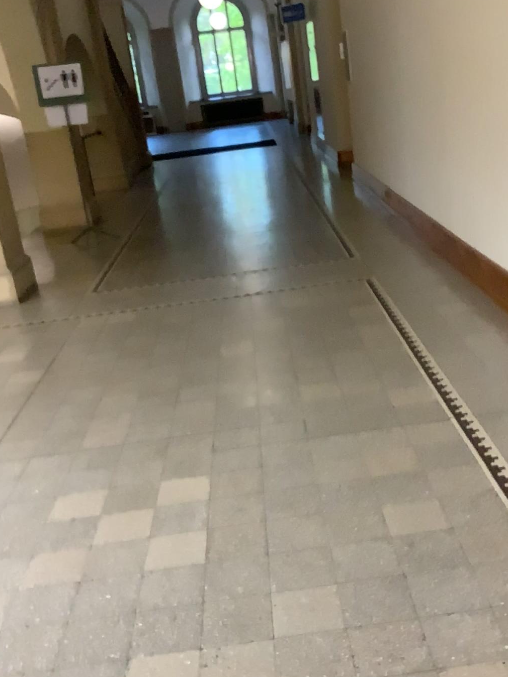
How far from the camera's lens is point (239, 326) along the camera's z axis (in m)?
4.90

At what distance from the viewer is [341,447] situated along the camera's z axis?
3246 mm

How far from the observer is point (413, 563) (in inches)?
96.2

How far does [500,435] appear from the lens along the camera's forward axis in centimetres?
312

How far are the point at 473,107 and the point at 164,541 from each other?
10.6 feet

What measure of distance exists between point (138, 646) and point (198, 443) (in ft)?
4.15

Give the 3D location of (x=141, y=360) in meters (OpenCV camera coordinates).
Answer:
(-0.63, 0.12, 4.58)

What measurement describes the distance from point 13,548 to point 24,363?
2.12m

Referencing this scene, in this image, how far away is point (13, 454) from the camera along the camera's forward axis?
3.61 metres

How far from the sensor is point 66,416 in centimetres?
395

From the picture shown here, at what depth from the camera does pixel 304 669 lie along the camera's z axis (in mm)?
2090

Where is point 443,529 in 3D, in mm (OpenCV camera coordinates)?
(605, 611, 2591)

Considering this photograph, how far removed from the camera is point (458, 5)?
4755 mm

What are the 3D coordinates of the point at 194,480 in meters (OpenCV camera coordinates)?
(-0.23, 0.55, 3.15)

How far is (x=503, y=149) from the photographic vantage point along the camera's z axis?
14.0 ft

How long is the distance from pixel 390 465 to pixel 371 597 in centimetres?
79
